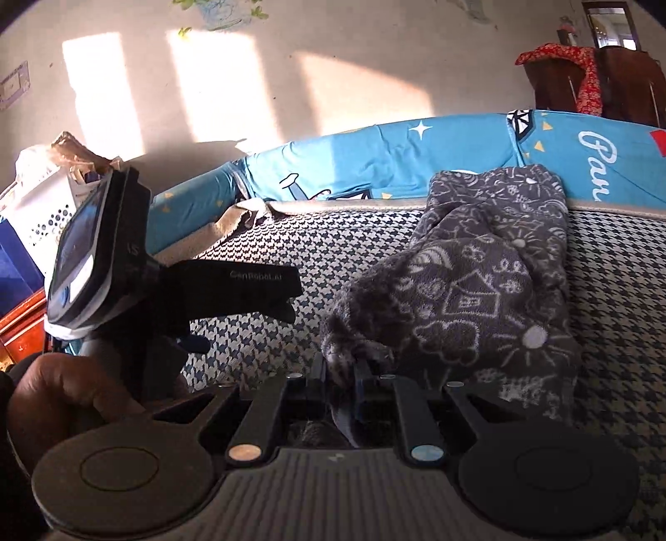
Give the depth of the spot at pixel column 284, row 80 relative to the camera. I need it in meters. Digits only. 0.886
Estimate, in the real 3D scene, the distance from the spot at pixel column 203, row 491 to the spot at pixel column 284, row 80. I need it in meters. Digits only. 1.142
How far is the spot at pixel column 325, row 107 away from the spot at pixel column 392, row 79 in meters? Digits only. 0.321
